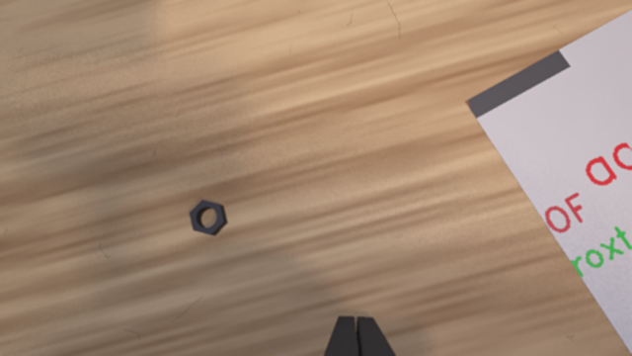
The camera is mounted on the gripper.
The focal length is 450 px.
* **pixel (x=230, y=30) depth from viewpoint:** 0.152 meters
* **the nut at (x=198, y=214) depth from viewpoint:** 0.137 meters
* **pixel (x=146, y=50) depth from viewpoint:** 0.152 meters
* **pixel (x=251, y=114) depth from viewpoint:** 0.145 meters
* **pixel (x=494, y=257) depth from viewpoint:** 0.131 meters
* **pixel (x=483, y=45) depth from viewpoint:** 0.144 meters
